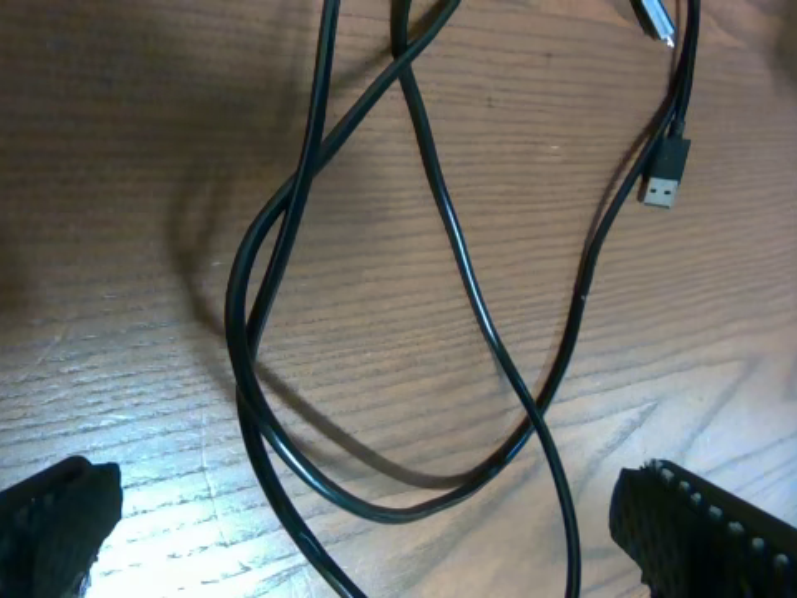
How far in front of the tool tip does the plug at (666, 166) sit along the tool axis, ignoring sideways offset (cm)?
approx. 18.0 centimetres
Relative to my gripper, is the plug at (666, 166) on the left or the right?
right
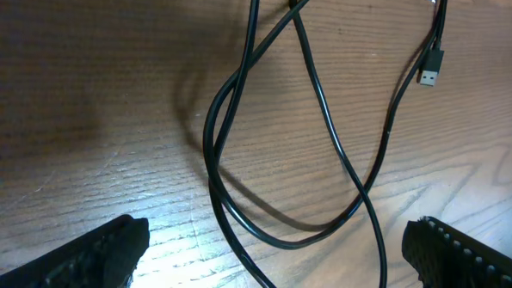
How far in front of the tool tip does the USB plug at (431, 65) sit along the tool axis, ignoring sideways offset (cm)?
approx. 18.0 centimetres
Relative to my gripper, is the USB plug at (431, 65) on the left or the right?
right
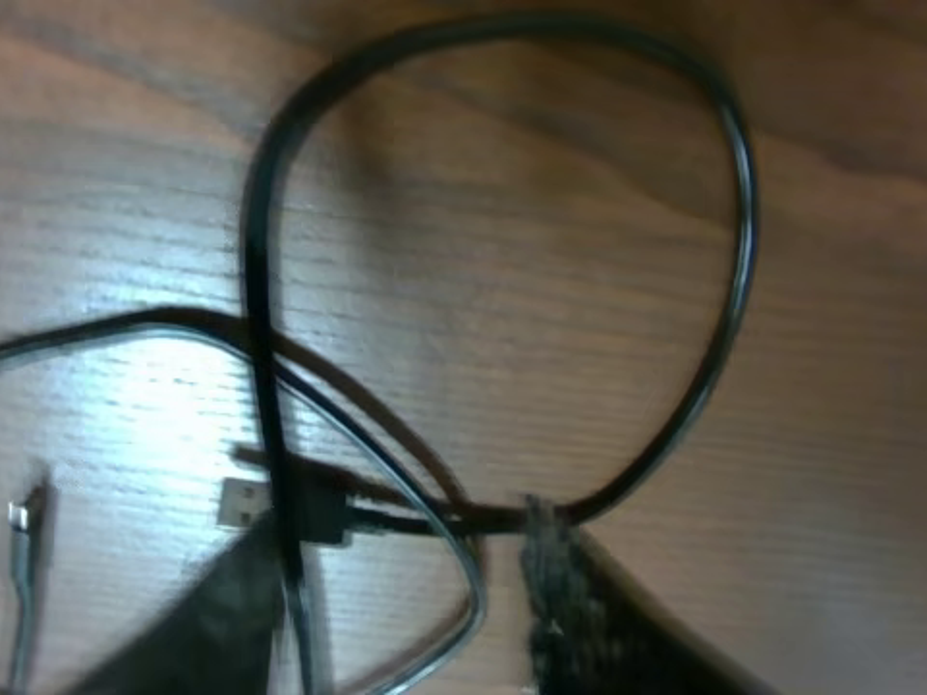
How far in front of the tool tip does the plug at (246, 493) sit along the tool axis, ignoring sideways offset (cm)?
approx. 6.1 centimetres
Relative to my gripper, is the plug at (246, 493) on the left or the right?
left
